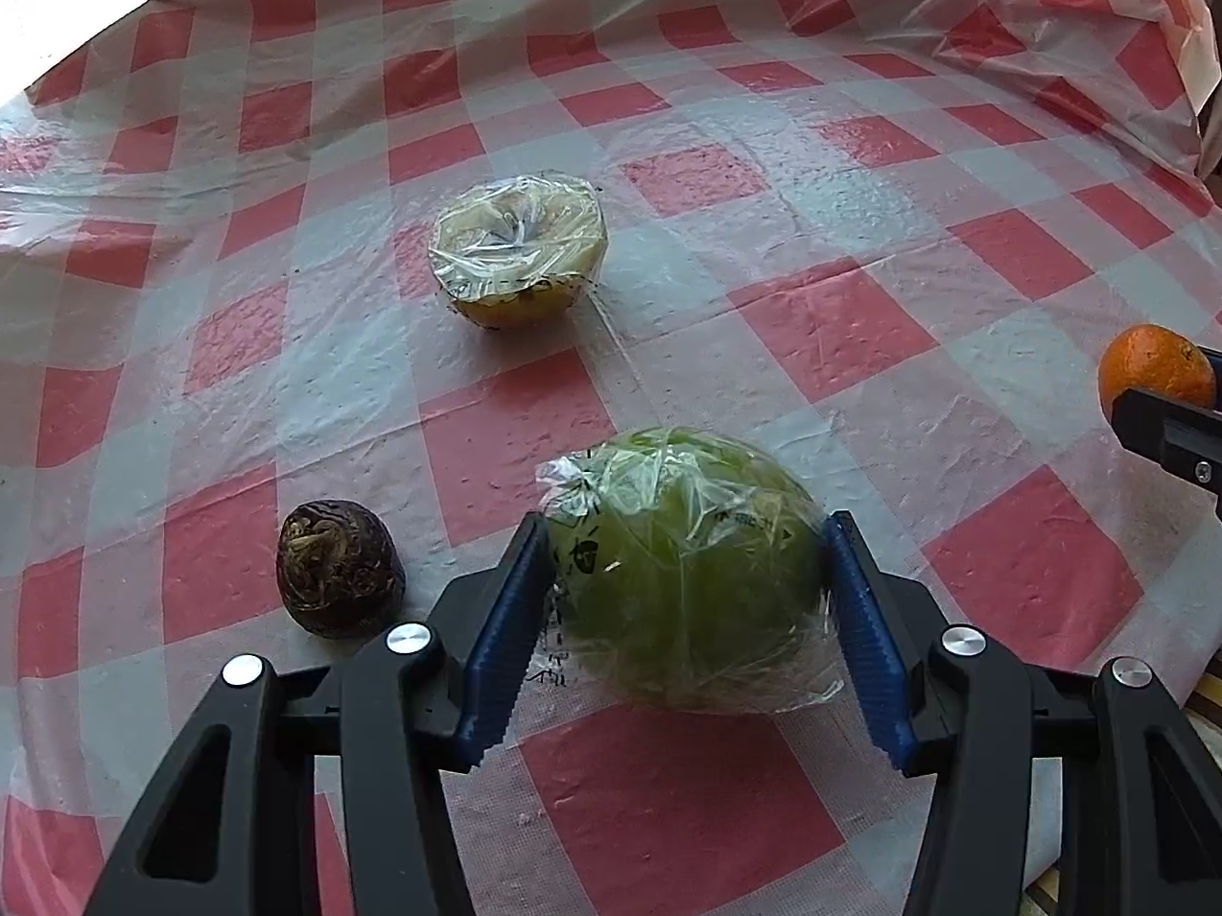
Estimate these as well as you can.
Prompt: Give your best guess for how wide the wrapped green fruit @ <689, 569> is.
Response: 4.8 centimetres

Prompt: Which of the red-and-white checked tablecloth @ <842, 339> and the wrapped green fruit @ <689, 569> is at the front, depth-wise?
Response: the wrapped green fruit

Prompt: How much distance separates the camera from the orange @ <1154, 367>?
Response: 12.8 centimetres

